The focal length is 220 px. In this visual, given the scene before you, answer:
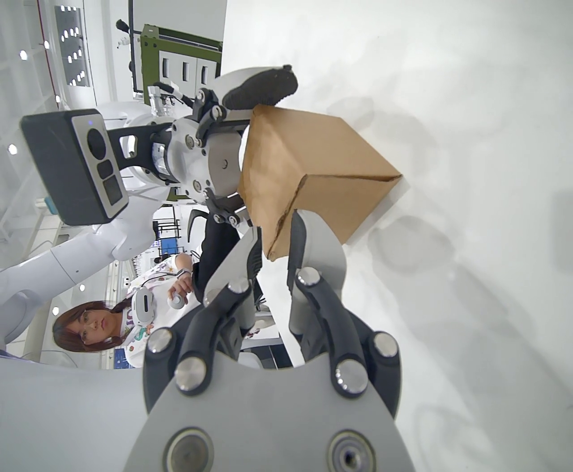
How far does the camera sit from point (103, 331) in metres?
0.81

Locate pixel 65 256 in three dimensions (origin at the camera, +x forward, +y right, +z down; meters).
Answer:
(0.399, -0.431, 0.068)

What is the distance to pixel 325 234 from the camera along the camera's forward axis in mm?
100

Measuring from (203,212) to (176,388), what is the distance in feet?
3.12

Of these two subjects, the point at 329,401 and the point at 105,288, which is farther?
the point at 105,288

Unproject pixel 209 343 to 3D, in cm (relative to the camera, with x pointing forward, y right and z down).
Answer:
(6.4, -2.2, 3.7)

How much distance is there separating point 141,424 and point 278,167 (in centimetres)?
45.9

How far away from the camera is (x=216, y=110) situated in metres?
0.14

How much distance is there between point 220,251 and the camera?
0.62 metres

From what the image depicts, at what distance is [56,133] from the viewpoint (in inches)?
4.00

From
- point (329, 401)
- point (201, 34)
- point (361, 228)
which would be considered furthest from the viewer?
point (201, 34)

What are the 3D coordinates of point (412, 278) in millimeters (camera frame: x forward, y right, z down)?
(144, 92, 39)

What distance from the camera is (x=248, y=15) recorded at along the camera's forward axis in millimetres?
316

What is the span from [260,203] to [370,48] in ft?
0.47

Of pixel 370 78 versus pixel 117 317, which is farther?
pixel 117 317

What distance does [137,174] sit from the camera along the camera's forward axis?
23.0 centimetres

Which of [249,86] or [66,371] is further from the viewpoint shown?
[66,371]

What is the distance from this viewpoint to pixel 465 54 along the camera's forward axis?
0.335 feet

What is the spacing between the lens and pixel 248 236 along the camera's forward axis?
116mm

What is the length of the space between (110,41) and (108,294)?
224.98 inches

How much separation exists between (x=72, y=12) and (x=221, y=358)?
7.43 metres

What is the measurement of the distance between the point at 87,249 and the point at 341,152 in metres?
0.53

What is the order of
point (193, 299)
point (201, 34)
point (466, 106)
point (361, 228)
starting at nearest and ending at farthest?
point (466, 106), point (361, 228), point (193, 299), point (201, 34)
